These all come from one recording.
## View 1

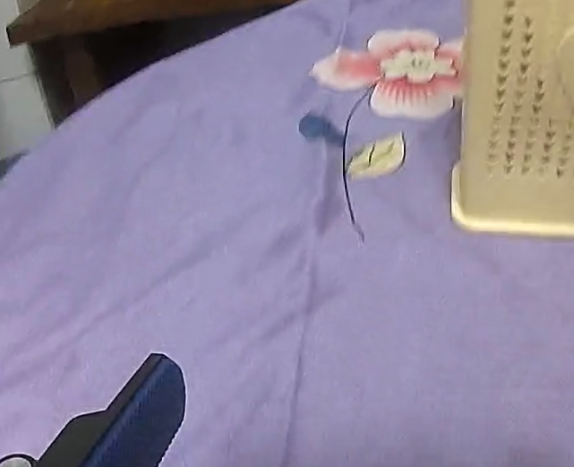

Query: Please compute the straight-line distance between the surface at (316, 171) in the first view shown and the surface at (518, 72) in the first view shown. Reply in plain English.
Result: Measured point to point, the surface at (316, 171) in the first view shown and the surface at (518, 72) in the first view shown are 14.4 centimeters apart.
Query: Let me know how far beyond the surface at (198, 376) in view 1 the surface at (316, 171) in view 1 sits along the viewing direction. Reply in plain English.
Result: Along the viewing axis, the surface at (316, 171) in view 1 lies beyond the surface at (198, 376) in view 1 by 9.9 centimeters.
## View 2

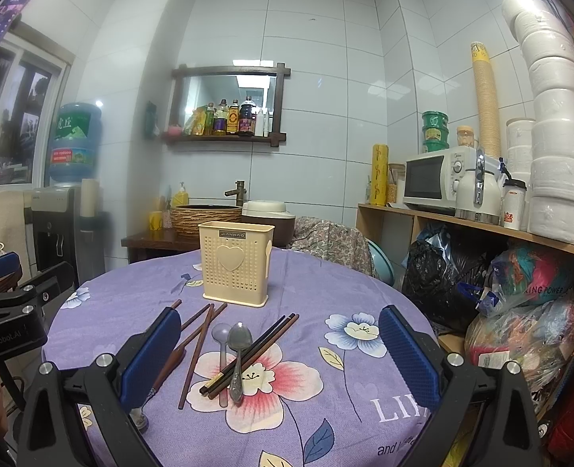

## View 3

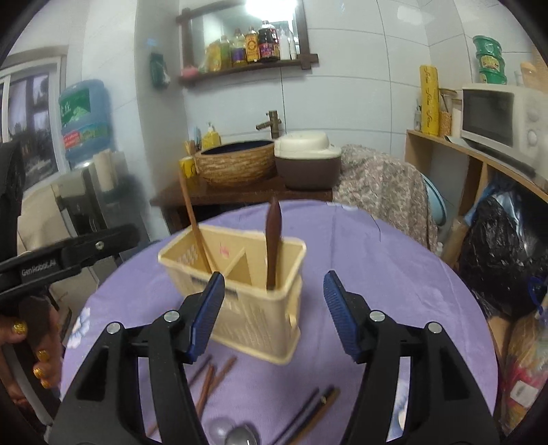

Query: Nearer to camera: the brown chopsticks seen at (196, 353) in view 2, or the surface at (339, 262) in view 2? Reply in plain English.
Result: Weighing the brown chopsticks seen at (196, 353) in view 2 against the surface at (339, 262) in view 2 for camera distance, the nearer is the brown chopsticks seen at (196, 353) in view 2.
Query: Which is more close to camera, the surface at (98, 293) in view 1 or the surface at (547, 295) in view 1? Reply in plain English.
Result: Of the surface at (547, 295) in view 1 and the surface at (98, 293) in view 1, the one nearer the lens is the surface at (547, 295) in view 1.
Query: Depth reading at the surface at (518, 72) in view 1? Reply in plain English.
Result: Along the camera's viewing axis, the surface at (518, 72) in view 1 is 21.1 centimeters out.
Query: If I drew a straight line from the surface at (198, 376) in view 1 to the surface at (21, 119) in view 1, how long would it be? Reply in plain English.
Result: Measured point to point, the surface at (198, 376) in view 1 and the surface at (21, 119) in view 1 are 87.7 centimeters apart.
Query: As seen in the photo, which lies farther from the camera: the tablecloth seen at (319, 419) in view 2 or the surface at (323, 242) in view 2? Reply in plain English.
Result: Seen from the camera, of the tablecloth seen at (319, 419) in view 2 and the surface at (323, 242) in view 2 the further one is the surface at (323, 242) in view 2.
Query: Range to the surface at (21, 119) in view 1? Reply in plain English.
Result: In camera coordinates, the surface at (21, 119) in view 1 has a depth of 92.5 centimeters.
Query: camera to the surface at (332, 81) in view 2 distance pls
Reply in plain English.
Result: The depth of the surface at (332, 81) in view 2 is 138.6 centimeters.
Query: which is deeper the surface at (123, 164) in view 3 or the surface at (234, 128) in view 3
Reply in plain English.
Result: Between the surface at (123, 164) in view 3 and the surface at (234, 128) in view 3, the more distant from the lens is the surface at (234, 128) in view 3.
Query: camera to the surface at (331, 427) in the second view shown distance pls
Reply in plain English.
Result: The range from the camera to the surface at (331, 427) in the second view shown is 18.9 centimeters.
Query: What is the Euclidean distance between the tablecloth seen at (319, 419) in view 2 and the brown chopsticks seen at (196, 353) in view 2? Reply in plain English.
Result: The straight-line distance between the tablecloth seen at (319, 419) in view 2 and the brown chopsticks seen at (196, 353) in view 2 is 18.7 centimeters.
